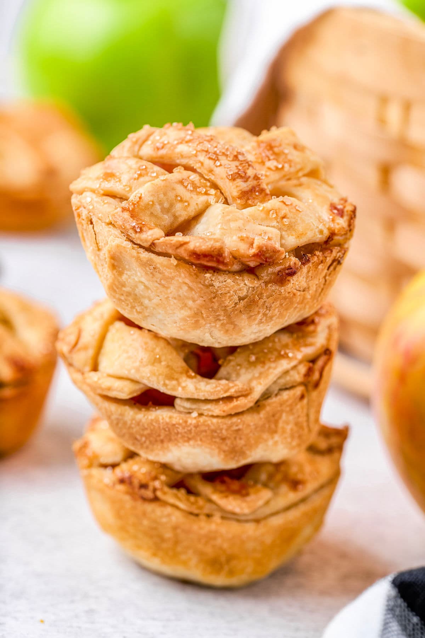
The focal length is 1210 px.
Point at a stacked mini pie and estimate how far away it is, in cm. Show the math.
Pixel: (208, 348)
Edges: (208, 131), (208, 584)
Size in the image = 584 − 131 = 453 px
Actual size ≈ 12.2 cm
Distance = focal length × actual size / size in the image = 1210 × 12.2 / 453 = 32.6 cm
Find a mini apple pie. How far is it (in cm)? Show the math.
Pixel: (213, 231)
Edges: (75, 214), (347, 247)
Size in the image = √((347 − 75)² + (247 − 214)²) = 274 px
Actual size ≈ 7.1 cm
Distance = focal length × actual size / size in the image = 1210 × 7.1 / 274 = 31.4 cm
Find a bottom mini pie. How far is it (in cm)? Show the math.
Pixel: (208, 507)
Edges: (89, 501), (323, 513)
Size in the image = √((323 − 89)² + (513 − 501)²) = 234 px
Actual size ≈ 6.6 cm
Distance = focal length × actual size / size in the image = 1210 × 6.6 / 234 = 34.1 cm
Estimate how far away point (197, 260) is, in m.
0.30
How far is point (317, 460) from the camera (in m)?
0.36
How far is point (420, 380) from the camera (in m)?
0.37
